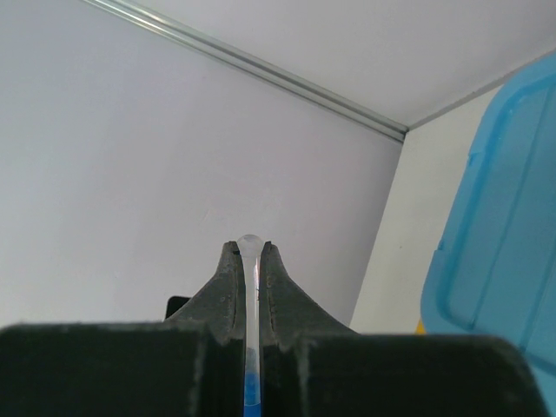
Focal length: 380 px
The z-distance from the camera to pixel (378, 118) is 32.9 in.
Pixel (378, 118) and pixel (356, 126) are 1.9 in apart.
Pixel (74, 43) has a depth from the camera of 28.0 in.
Relative to the camera, pixel (356, 126) sits at a depth of 33.4 in.
For pixel (345, 83) versus pixel (480, 367), closer to the camera is pixel (480, 367).
The range from the camera to pixel (179, 73) is 29.8 in.
